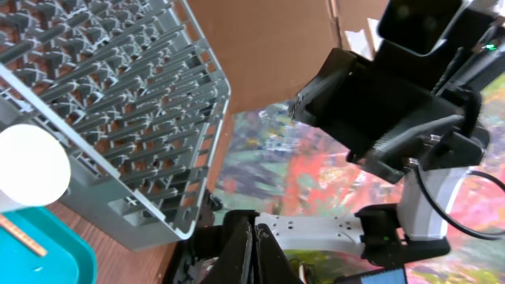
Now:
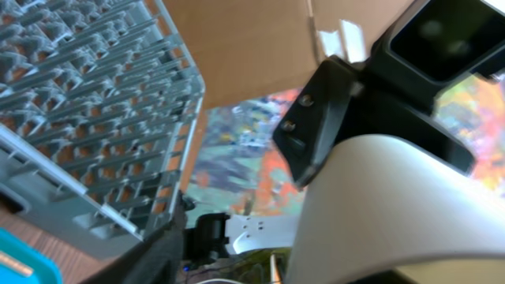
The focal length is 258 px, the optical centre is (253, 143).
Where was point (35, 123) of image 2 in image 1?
[77, 116]
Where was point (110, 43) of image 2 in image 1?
[143, 48]
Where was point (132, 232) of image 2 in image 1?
[162, 220]
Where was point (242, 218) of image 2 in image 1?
[272, 217]
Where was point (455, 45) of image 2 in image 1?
moved
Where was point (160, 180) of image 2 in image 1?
[188, 175]
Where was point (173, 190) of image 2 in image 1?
[201, 185]
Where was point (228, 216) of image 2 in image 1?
[257, 213]
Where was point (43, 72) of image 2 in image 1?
[84, 68]
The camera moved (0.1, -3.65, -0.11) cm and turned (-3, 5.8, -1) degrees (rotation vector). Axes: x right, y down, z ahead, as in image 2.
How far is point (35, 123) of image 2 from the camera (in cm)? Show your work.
Match in image 1: (77, 116)
Lens distortion: small
Corrected for the turn = (77, 116) rotated by (3, -5.8, 1) degrees = (35, 96)
Parallax in y = 96 − 123 = -27 px
Pixels from centre = 96 − 143 = -47 px
Depth = (focal length × move down − pixels from centre × move ahead) ÷ parallax = (258 × (-3.65) − (-47) × (-0.11)) ÷ (-27) = (-941.7 − 5.17) ÷ (-27) = -946.87 ÷ (-27) = 35.1 cm
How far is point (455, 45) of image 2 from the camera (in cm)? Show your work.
Match in image 1: it moved, so can't triangulate
Estimated depth ≈ 13.6 cm
